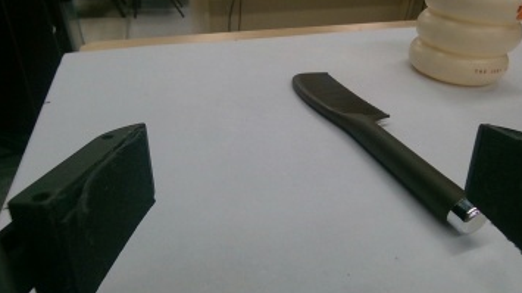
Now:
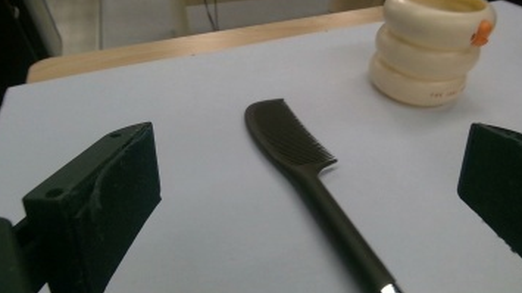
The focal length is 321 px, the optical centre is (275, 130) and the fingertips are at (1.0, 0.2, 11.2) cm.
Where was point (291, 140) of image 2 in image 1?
[341, 99]
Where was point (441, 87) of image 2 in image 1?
[485, 64]
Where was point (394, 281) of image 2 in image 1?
[467, 197]
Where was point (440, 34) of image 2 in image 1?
[486, 7]
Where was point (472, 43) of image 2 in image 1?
[518, 16]
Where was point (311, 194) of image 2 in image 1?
[367, 133]
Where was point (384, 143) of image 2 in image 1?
[433, 110]
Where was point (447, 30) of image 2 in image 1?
[493, 2]
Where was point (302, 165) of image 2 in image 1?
[355, 113]
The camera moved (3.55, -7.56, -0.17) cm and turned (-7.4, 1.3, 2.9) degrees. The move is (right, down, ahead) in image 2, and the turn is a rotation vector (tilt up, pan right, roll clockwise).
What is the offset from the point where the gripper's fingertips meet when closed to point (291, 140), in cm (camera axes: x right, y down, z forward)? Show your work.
In image 1: (341, 99)
Lens distortion: small
Corrected for the turn = (341, 99) rotated by (7.4, -1.3, -2.9) degrees = (332, 53)
Shift in y = 53 - 140 = -87 px
Pixels from centre = 53 - 130 = -77 px
Depth = (focal length · move down - pixels from centre · move ahead) / shift = (321 · (-7.56) - (-77) · (-0.17)) / (-87) = (-2426.76 - 13.09) / (-87) = -2439.85 / (-87) = 28.0 cm
Right of the camera = (x - centre x) · depth / focal length = (291 - 275) · 28.0 / 321 = 1.4 cm
Down from the camera = (y - centre y) · depth / focal length = (140 - 130) · 28.0 / 321 = 0.9 cm
From the fingertips = (right, down, depth) - fingertips = (1.4, 0.9, 28.0) - (1.0, 0.2, 11.2) = (0.4, 0.7, 16.8) cm
Would closing now pinch that exact spot? no
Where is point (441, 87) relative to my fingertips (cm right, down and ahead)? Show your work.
In image 1: (485, 64)
Lens distortion: small
Corrected for the turn = (485, 64) rotated by (7.4, -1.3, -2.9) degrees = (478, 10)
Shift in y = 10 - 87 = -77 px
Pixels from centre = 10 - 130 = -120 px
Depth = (focal length · move down - pixels from centre · move ahead) / shift = (321 · (-7.56) - (-120) · (-0.17)) / (-77) = (-2426.76 - 20.4) / (-77) = -2447.16 / (-77) = 31.8 cm
Right of the camera ≈ 16.7 cm
Down from the camera ≈ -4.2 cm
From the fingertips = (right, down, depth) - fingertips = (16.7, -4.2, 31.8) - (1.0, 0.2, 11.2) = (15.7, -4.4, 20.6) cm
Would closing now pinch that exact spot? no
